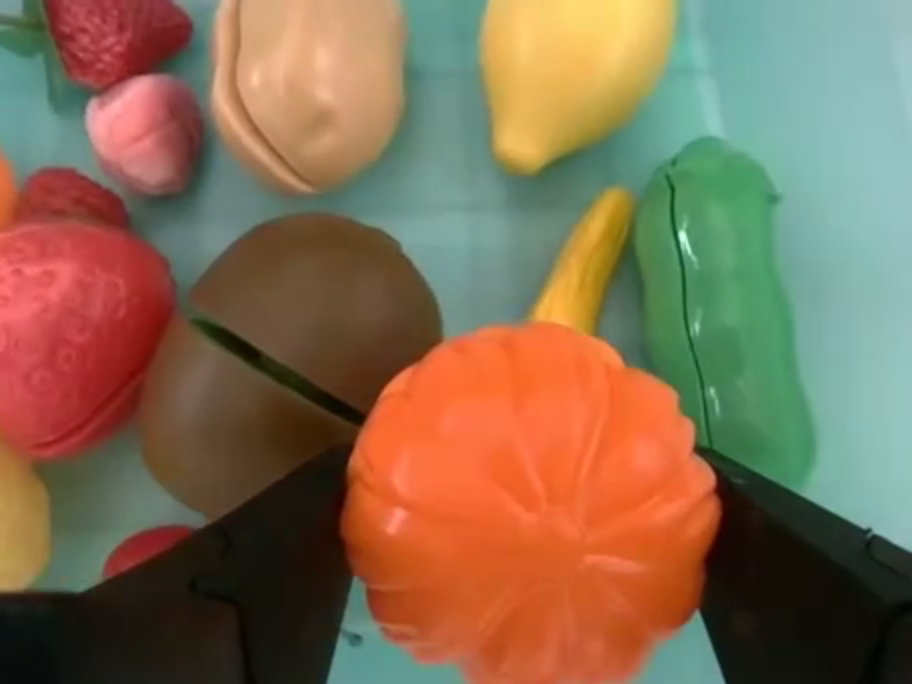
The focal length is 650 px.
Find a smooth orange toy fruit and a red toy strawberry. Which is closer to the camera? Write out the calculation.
Smooth orange toy fruit: pixel (531, 519), depth ≈ 7.3 cm
Red toy strawberry: pixel (59, 191), depth ≈ 14.5 cm
Depths: 7.3 < 14.5
Answer: smooth orange toy fruit
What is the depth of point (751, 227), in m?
0.139
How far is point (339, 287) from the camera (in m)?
0.116
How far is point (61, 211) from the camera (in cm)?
14.2
